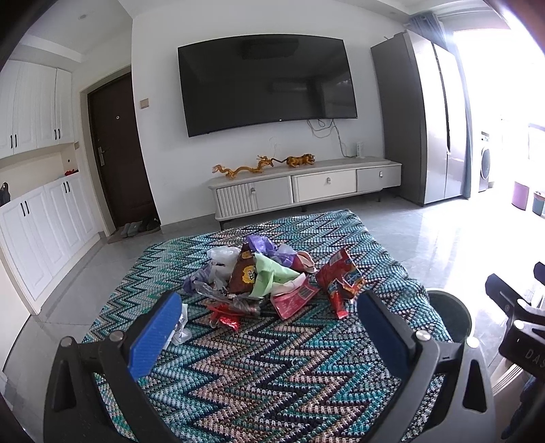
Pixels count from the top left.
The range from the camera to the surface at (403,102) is 140 centimeters.
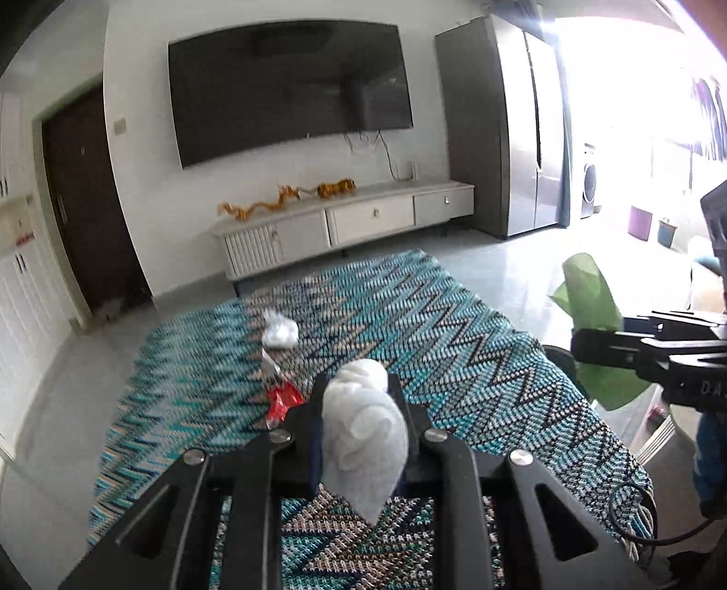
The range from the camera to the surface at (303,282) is 54 centimeters.
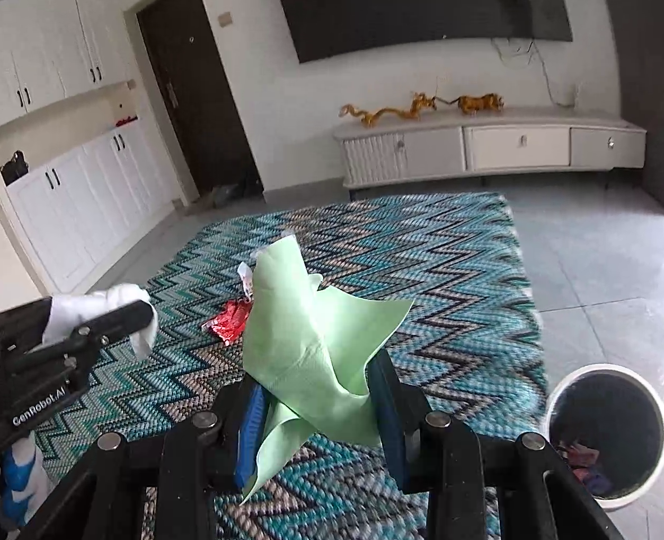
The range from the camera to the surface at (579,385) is 40 centimeters.
